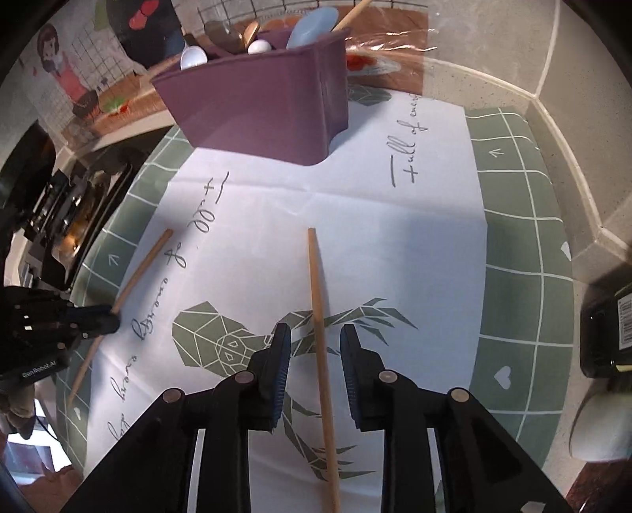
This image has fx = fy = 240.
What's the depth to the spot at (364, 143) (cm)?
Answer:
Roughly 19.5 centimeters
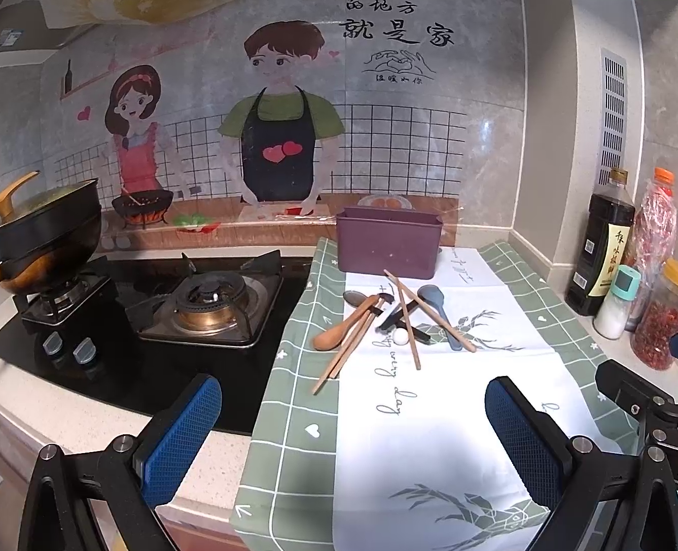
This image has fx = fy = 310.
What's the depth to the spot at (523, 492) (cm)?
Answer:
Roughly 19.0 centimeters
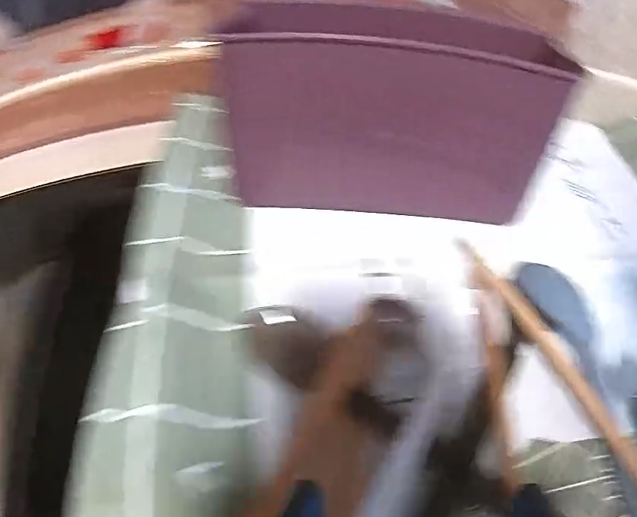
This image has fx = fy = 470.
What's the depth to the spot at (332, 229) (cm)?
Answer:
Roughly 26.0 centimeters
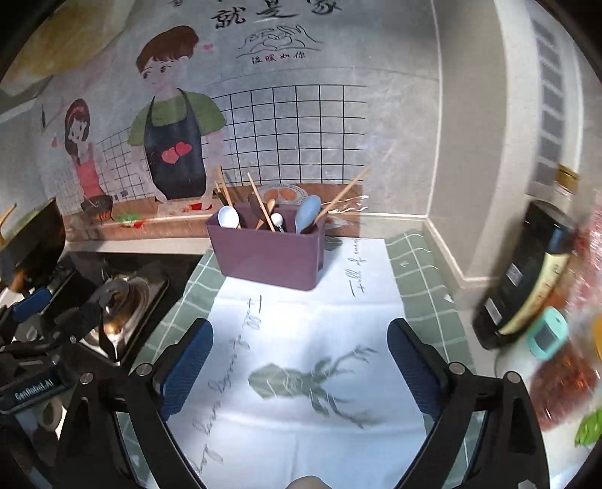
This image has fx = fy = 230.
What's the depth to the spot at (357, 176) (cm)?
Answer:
Roughly 41.3 centimeters
